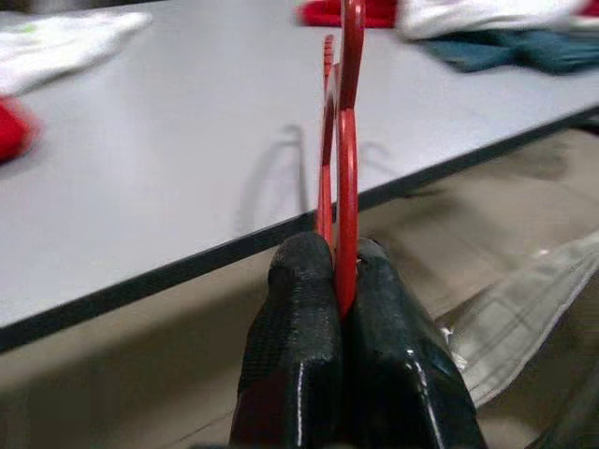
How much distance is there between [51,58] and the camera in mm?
391

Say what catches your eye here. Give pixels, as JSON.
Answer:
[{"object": "hangers", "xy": [342, 140]}]

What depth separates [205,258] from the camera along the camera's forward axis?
0.645ft

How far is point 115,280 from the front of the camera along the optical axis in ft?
0.582

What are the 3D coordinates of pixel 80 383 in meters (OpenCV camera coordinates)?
(-0.475, 0.338, 0.815)

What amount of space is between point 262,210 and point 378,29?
37.2cm

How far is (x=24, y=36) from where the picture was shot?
0.448m

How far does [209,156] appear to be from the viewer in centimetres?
25.6

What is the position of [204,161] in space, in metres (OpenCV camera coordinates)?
(-0.064, -0.044, 0.253)

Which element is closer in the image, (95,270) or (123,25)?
(95,270)

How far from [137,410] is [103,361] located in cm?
13.5

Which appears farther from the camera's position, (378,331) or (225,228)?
(225,228)

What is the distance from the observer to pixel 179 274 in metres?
0.195

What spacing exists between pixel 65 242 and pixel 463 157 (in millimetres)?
247

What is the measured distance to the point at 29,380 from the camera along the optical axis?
32.10 inches

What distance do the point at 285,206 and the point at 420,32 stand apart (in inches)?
12.97

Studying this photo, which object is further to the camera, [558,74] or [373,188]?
[558,74]

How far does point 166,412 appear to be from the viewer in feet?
2.601
